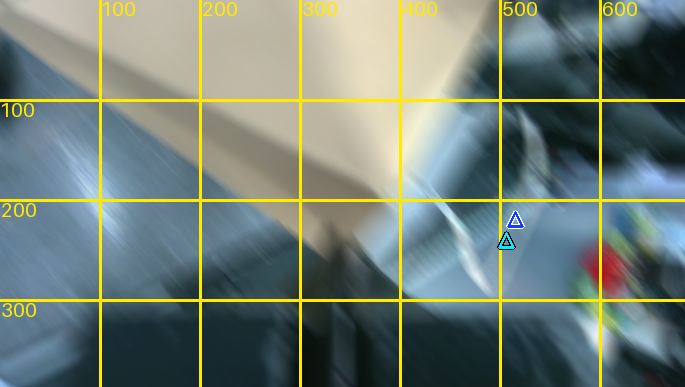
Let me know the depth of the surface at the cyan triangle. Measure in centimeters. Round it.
approx. 54 centimetres
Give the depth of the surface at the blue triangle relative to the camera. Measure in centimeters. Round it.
approx. 54 centimetres
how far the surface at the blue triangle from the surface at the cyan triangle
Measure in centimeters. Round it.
approx. 3 centimetres
